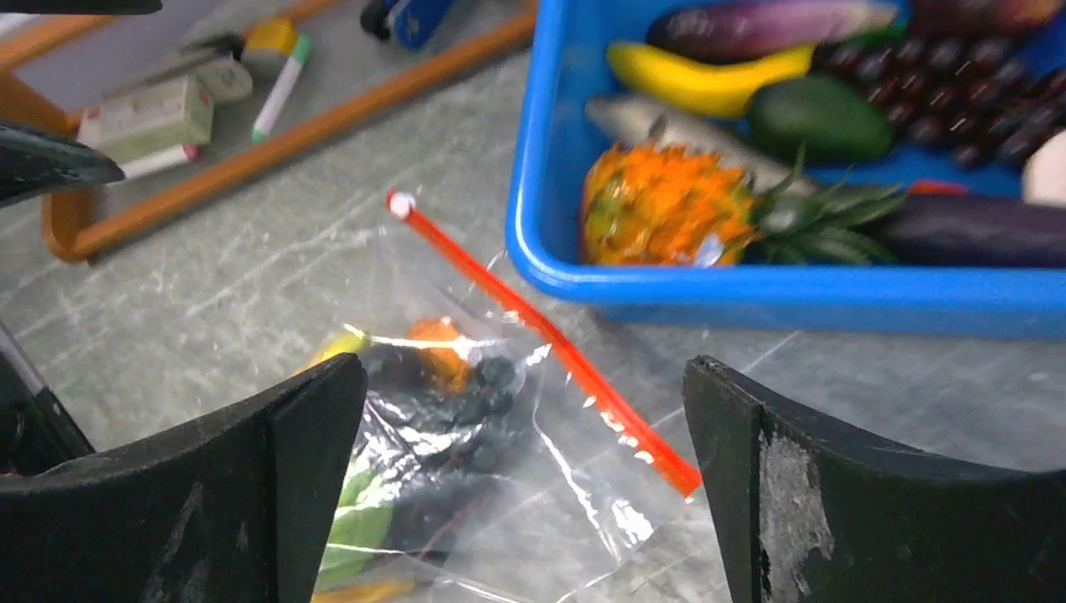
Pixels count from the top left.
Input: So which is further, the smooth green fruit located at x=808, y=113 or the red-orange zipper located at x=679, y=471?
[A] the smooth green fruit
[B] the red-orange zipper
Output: A
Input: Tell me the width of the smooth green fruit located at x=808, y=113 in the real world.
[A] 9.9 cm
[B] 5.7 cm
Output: B
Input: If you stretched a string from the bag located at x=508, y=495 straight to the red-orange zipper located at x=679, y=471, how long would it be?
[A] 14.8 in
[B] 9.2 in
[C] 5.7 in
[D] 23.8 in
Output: C
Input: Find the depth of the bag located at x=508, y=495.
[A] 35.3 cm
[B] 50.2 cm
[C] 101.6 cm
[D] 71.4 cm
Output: A
